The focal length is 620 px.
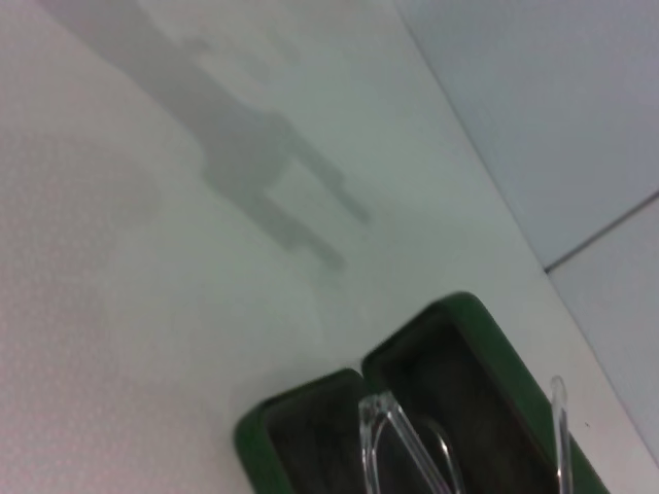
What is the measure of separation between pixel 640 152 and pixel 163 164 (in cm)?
36.4

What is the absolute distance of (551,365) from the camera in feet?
1.446

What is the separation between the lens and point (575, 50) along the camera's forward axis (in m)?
0.527

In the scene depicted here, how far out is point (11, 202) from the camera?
23.2cm

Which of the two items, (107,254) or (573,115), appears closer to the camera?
(107,254)

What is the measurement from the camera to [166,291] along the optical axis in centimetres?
25.5

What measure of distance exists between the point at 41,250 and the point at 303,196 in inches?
6.48

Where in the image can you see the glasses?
(376, 404)

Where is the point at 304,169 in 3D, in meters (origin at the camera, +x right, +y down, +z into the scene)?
(-0.020, -0.049, 0.383)

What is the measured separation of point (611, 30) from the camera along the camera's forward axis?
0.507 m

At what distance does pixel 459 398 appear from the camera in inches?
9.35

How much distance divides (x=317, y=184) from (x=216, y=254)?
113 mm

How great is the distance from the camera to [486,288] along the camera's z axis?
44.7 centimetres

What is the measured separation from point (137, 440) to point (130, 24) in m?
0.244

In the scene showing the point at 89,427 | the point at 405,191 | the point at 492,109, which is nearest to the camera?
the point at 89,427

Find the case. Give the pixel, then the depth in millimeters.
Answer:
(469, 355), 224 millimeters

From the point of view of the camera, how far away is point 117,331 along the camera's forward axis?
9.02 inches

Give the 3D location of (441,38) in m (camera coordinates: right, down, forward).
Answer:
(0.106, -0.212, 0.632)

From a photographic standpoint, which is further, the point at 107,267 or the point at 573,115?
the point at 573,115
